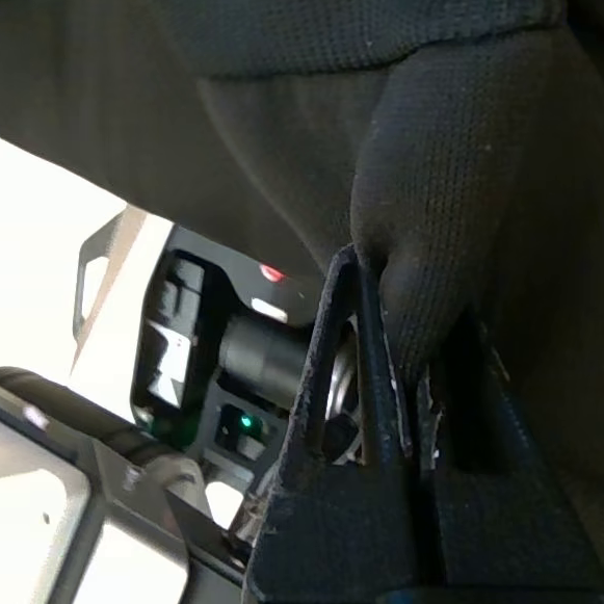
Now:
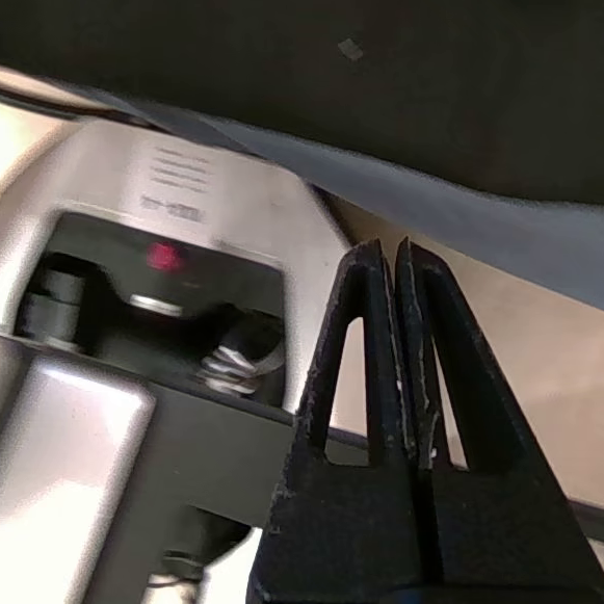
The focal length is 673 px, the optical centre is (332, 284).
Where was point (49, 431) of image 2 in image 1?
[96, 587]
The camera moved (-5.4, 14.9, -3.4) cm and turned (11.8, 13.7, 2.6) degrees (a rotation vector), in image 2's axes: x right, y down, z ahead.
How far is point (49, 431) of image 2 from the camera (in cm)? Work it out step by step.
In image 1: (96, 587)
Lens distortion: small
With the camera's turn undone = (96, 587) rotated by (-11.8, -13.7, -2.6) degrees = (-135, 851)
Disparity in y = 851 − 431 = 420 px
Pixels from centre = 851 − 284 = 567 px
Depth = (focal length × move down − pixels from centre × move ahead) ÷ disparity = (673 × 14.9 − 567 × (-3.4)) ÷ 420 = (10027.7 − (-1927.8)) ÷ 420 = 11955.5 ÷ 420 = 28.5 cm
